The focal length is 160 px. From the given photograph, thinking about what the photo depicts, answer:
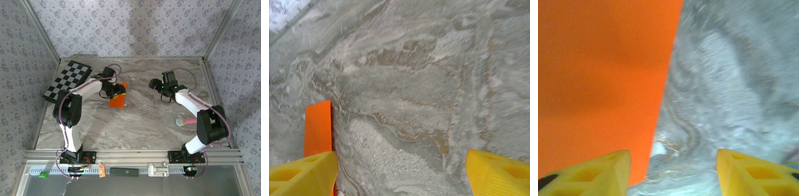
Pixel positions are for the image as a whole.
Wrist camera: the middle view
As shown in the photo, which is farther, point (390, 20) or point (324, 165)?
point (390, 20)

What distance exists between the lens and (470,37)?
0.189 meters

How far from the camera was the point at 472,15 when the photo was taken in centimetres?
19.1

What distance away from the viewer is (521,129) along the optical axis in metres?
0.156

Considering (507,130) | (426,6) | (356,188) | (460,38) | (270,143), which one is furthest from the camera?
(270,143)

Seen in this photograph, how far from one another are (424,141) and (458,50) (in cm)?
12.3

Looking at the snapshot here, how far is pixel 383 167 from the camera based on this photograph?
231mm

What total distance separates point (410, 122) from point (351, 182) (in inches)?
5.77

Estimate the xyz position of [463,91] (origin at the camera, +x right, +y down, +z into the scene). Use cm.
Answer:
(7.5, -0.8, 18.7)

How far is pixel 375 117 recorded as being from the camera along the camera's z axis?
9.76 inches

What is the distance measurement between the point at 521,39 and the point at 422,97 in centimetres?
12.3

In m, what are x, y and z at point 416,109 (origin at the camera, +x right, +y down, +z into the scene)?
(0.023, 0.015, 0.214)

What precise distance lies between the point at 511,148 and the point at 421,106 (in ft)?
0.349

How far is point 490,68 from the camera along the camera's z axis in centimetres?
17.6

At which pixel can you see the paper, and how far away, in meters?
[318, 128], 0.306 meters

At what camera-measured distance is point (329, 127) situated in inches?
11.41

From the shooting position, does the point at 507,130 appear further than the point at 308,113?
No

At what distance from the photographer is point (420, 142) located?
0.678ft
